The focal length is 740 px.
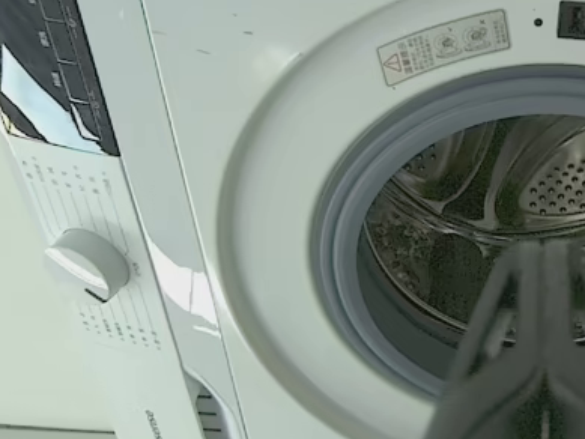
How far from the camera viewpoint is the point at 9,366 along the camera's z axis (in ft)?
5.521

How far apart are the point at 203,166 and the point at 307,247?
0.093m

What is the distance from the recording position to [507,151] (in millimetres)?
891

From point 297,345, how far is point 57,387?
3.901 feet

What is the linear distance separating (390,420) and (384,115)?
310mm

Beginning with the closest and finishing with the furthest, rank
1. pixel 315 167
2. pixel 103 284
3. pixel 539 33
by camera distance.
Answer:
pixel 539 33, pixel 315 167, pixel 103 284

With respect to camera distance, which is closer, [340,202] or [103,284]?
[340,202]

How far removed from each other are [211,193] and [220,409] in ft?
0.752

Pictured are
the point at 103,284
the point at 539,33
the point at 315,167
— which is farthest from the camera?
the point at 103,284

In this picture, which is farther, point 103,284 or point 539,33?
point 103,284

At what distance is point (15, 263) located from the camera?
58.29 inches

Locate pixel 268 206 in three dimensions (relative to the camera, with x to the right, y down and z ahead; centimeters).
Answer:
(-1.5, -0.9, 54.3)

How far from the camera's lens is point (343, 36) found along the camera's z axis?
1.474ft

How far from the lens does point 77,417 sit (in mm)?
1752

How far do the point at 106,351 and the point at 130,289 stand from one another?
0.083 meters

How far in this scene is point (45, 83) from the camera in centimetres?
52.6

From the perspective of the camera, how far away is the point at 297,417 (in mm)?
660

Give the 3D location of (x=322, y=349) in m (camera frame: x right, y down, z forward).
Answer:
(0.024, 0.106, 0.629)

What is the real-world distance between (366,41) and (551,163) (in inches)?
19.94

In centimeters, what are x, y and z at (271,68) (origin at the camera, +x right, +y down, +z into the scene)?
(-1.1, -8.9, 46.2)

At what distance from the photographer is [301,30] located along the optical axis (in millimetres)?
441

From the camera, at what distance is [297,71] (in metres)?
0.468
